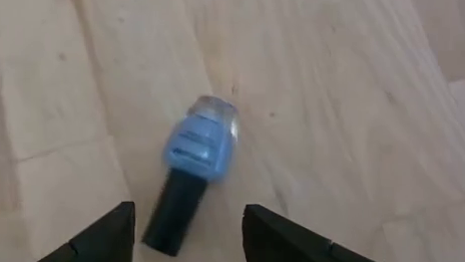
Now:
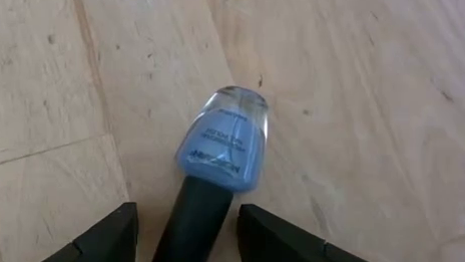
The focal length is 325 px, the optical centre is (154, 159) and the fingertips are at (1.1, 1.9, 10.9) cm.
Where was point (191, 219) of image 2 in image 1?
[175, 202]
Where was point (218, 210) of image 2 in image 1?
[196, 194]
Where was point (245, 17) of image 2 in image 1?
[222, 34]
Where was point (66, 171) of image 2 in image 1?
[77, 164]
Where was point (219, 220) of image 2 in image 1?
[196, 201]
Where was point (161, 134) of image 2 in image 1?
[152, 131]
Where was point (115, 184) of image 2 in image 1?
[115, 175]
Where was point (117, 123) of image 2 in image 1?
[117, 124]
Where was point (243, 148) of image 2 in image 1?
[215, 146]
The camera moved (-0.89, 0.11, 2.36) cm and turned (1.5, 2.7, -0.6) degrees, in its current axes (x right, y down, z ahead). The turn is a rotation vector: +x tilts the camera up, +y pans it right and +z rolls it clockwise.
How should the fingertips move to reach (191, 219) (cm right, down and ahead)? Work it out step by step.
Same point in image 1: (175, 202)
Lens distortion: small
With the camera's turn undone = (175, 202) rotated by (-1.5, -2.7, 0.6) degrees = (159, 211)
Parallax in x = 159 − 191 = -32 px
Pixels from centre = 159 − 154 = 5 px
Depth = (focal length × move right − pixels from centre × move ahead) / parallax = (325 × (-0.89) − 5 × 2.36) / (-32) = (-289.25 − 11.8) / (-32) = -301.05 / (-32) = 9.4 cm
Right of the camera = (x − centre x) × depth / focal length = (191 − 154) × 9.4 / 325 = 1.1 cm
Down from the camera = (y − centre y) × depth / focal length = (219 − 159) × 9.4 / 325 = 1.7 cm
From the fingertips = (right, down, depth) − fingertips = (1.1, 1.7, 9.4) − (1.1, 1.9, 10.9) = (0.0, -0.2, -1.5) cm
Between the fingers? yes
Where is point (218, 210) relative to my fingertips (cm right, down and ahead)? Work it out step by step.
Same point in image 1: (196, 194)
Lens distortion: small
With the camera's turn undone = (196, 194) rotated by (-1.5, -2.7, 0.6) degrees = (180, 203)
Parallax in x = 180 − 218 = -38 px
Pixels from centre = 180 − 154 = 26 px
Depth = (focal length × move right − pixels from centre × move ahead) / parallax = (325 × (-0.89) − 26 × 2.36) / (-38) = (-289.25 − 61.36) / (-38) = -350.61 / (-38) = 9.2 cm
Right of the camera = (x − centre x) × depth / focal length = (218 − 154) × 9.2 / 325 = 1.8 cm
Down from the camera = (y − centre y) × depth / focal length = (210 − 159) × 9.2 / 325 = 1.4 cm
From the fingertips = (right, down, depth) − fingertips = (1.8, 1.4, 9.2) − (1.1, 1.9, 10.9) = (0.7, -0.5, -1.7) cm
Between the fingers? yes
